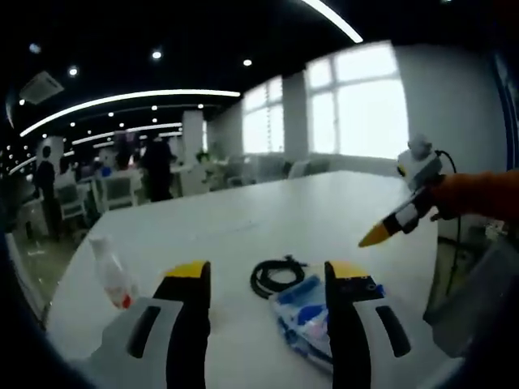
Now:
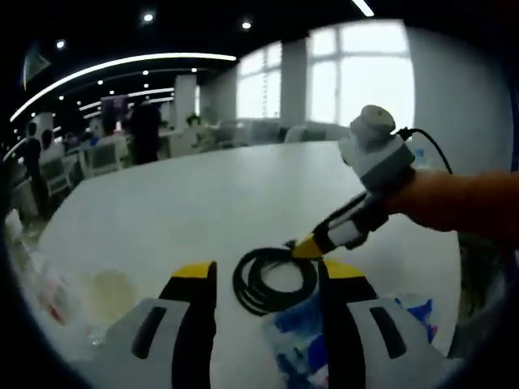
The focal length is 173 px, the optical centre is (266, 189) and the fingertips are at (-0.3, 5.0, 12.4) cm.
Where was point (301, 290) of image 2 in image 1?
[295, 280]
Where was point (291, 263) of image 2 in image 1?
[289, 268]
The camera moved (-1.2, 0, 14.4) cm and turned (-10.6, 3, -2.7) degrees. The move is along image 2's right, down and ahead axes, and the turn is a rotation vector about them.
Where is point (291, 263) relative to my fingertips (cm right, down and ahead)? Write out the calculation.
Same point in image 1: (289, 268)
Lens distortion: too large to triangulate
Depth ~ 23.8 cm
Right of the camera ~ 3.8 cm
Down from the camera ~ 11.0 cm
From the fingertips = (right, down, depth) - fingertips = (3.8, 11.0, 23.8) - (-0.3, 5.0, 12.4) = (4.1, 6.0, 11.4) cm
If I closed now, would that point be between the fingertips? no
